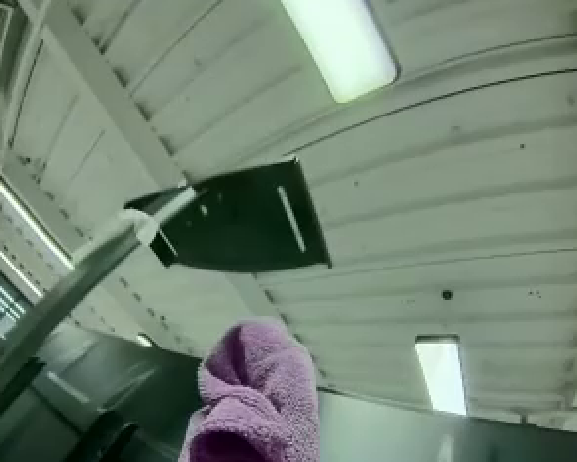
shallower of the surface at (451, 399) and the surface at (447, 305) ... The surface at (451, 399).
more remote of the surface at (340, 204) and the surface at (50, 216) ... The surface at (50, 216).
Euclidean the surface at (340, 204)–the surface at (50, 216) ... 3.00 m.
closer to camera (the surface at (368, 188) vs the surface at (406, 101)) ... The surface at (406, 101).
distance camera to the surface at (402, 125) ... 1.20 m.
